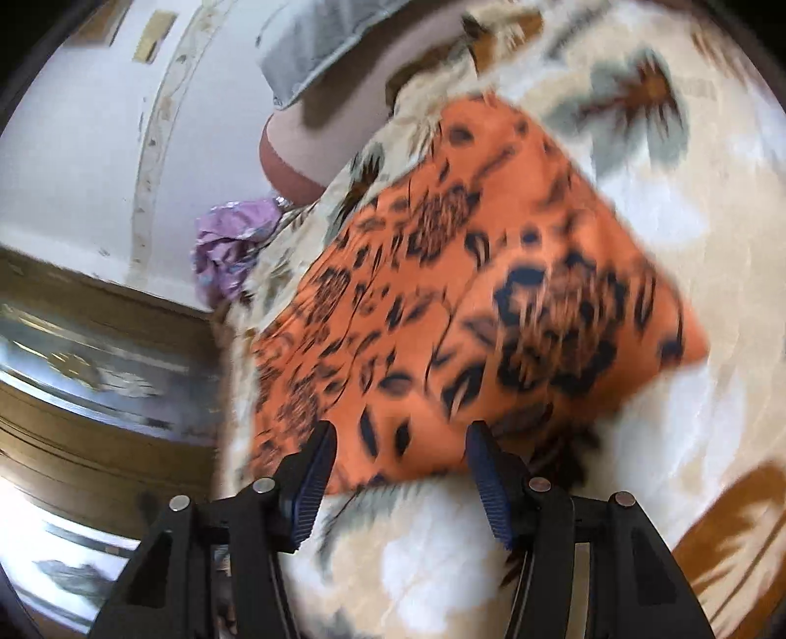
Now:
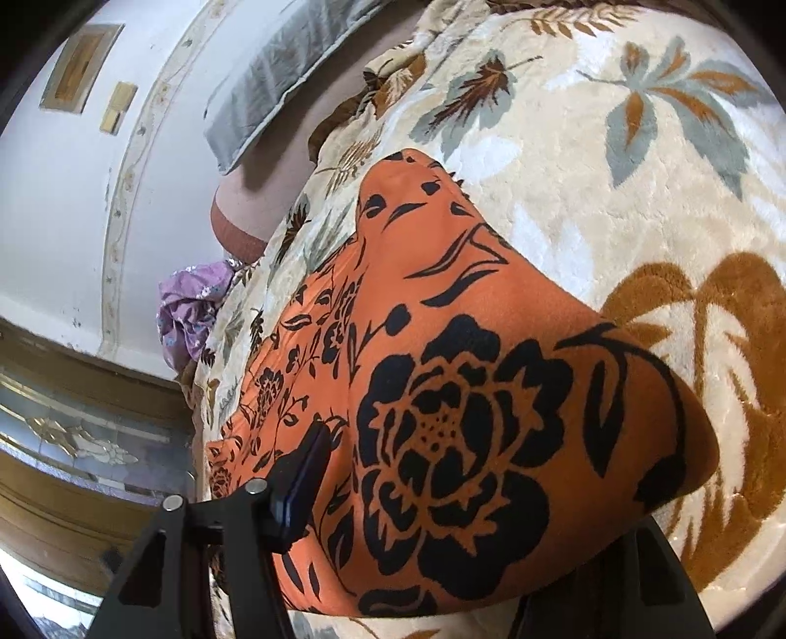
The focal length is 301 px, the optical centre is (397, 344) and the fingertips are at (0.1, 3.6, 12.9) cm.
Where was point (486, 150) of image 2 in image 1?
[662, 205]
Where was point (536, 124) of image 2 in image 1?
[726, 205]
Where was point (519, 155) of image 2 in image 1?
[705, 239]
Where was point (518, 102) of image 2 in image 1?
[698, 152]
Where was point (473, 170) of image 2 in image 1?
[642, 223]
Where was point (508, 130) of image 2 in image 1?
[692, 192]
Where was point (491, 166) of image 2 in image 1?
[667, 232]
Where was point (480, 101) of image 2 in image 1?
[644, 118]
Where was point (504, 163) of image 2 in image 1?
[685, 240]
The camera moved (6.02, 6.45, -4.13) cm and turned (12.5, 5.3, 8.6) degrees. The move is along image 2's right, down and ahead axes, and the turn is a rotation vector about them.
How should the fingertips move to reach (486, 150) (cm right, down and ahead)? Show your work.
Same point in image 1: (662, 205)
Lens distortion: too large to triangulate
Depth by eye ≈ 17.2 cm
Right of the camera ≈ 6.2 cm
Down from the camera ≈ -13.6 cm
From the fingertips = (right, down, depth) − fingertips = (6.2, -13.6, 17.2) − (0.1, 3.6, 12.9) = (6.1, -17.2, 4.3) cm
Between the fingers? no
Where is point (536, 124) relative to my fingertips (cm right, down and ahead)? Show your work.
Same point in image 1: (726, 205)
Lens distortion: too large to triangulate
Depth by eye ≈ 14.0 cm
Right of the camera ≈ 9.0 cm
Down from the camera ≈ -14.2 cm
From the fingertips = (right, down, depth) − fingertips = (9.0, -14.2, 14.0) − (0.1, 3.6, 12.9) = (8.9, -17.8, 1.1) cm
Between the fingers? no
